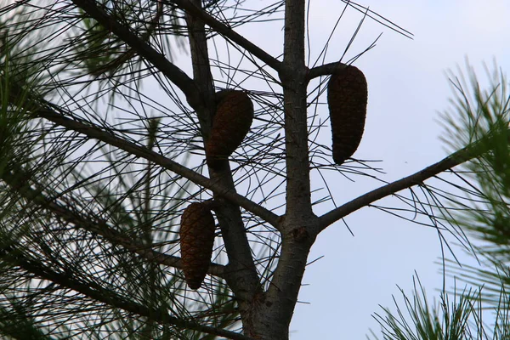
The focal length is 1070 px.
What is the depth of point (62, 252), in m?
1.33
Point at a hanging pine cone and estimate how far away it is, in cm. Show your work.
Location: (347, 110)
Opposite edges: (342, 162), (349, 65)
Apparent size = sqrt((349 - 342)^2 + (162 - 65)^2) = 97 px
Real size: about 11.6 cm
Depth = focal length * real size / apparent size = 1070 * 11.6 / 97 = 128.0 cm
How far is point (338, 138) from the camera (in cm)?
127.7
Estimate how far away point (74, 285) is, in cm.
130.5
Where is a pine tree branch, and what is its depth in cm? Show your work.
Location: (150, 155)
Opposite edges: (31, 103), (279, 217)
Apparent size = sqrt((279 - 31)^2 + (217 - 103)^2) = 273 px
Real size: about 34.2 cm
Depth = focal length * real size / apparent size = 1070 * 34.2 / 273 = 134.0 cm
